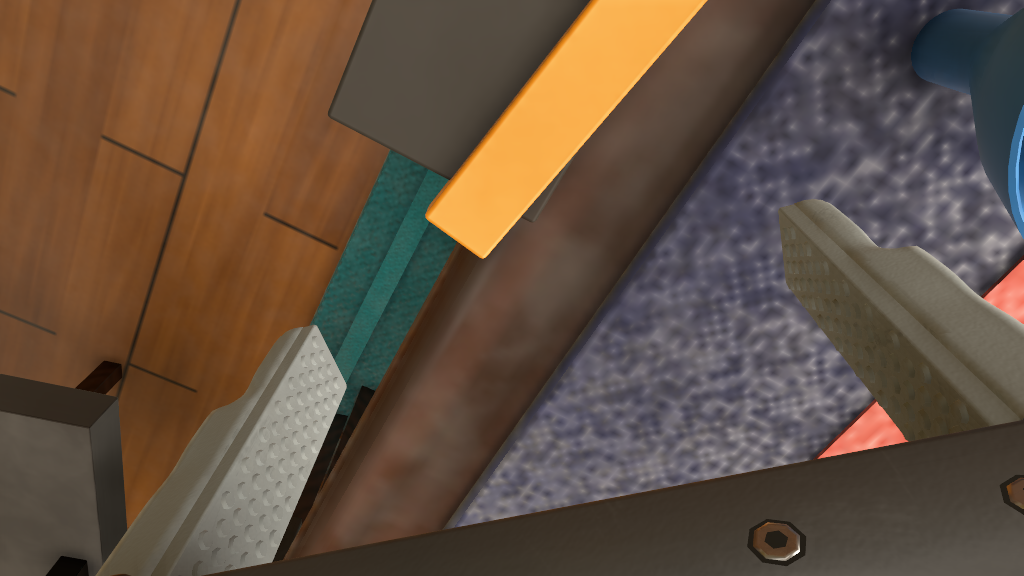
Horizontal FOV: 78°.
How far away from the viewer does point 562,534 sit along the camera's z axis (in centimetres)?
6.2

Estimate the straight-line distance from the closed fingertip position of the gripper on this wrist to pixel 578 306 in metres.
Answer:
0.179

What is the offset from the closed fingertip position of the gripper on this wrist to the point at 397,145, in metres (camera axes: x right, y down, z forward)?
(-0.051, -0.058, 0.089)

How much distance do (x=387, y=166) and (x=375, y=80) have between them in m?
0.837

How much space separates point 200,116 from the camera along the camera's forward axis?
103.2 centimetres

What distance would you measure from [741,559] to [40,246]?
1407mm

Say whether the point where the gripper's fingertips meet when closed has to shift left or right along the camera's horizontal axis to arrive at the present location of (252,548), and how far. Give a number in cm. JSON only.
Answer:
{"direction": "left", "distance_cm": 5.4}

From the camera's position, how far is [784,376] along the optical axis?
0.331 meters

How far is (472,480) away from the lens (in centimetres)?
38.8

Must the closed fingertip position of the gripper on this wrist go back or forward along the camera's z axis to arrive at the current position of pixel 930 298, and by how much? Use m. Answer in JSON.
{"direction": "back", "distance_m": 0.056}

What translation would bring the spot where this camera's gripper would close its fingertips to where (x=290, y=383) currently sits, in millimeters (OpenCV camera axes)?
(-56, 17, -15)

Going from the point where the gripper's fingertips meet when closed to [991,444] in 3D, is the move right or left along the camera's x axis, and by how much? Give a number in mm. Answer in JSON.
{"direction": "right", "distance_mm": 35}

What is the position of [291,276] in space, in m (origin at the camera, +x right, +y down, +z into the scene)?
(-0.406, -0.021, 1.165)

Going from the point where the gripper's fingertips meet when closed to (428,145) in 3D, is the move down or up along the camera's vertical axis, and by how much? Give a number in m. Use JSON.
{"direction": "up", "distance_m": 0.058}

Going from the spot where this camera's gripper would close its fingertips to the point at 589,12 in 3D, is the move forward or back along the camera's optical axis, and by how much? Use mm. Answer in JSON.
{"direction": "forward", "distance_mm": 60}

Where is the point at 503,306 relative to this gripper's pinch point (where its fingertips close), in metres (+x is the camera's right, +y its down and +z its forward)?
(-0.012, 0.006, 0.178)

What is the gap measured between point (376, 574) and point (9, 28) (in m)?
1.263

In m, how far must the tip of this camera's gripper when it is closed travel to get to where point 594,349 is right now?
0.180

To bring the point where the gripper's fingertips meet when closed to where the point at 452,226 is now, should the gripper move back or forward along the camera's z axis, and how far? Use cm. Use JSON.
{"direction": "forward", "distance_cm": 9.7}

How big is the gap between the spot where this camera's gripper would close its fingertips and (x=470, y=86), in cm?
11.2
